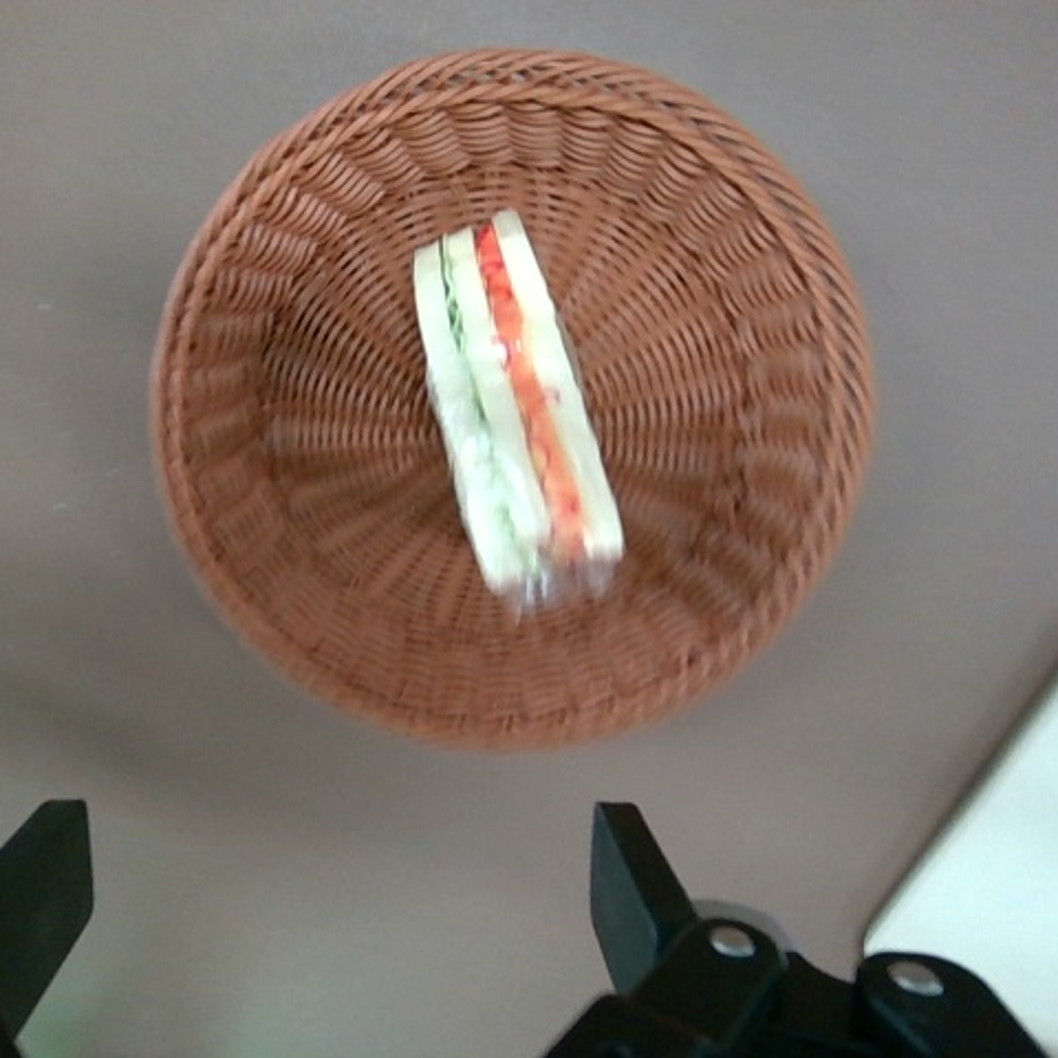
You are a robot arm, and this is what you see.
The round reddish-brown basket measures 29.0 centimetres across.
